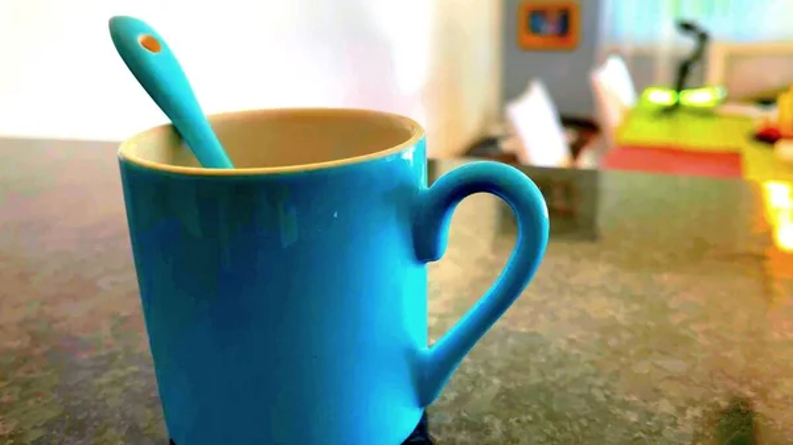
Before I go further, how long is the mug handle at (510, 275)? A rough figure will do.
7 centimeters
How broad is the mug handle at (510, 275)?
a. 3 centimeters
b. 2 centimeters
a
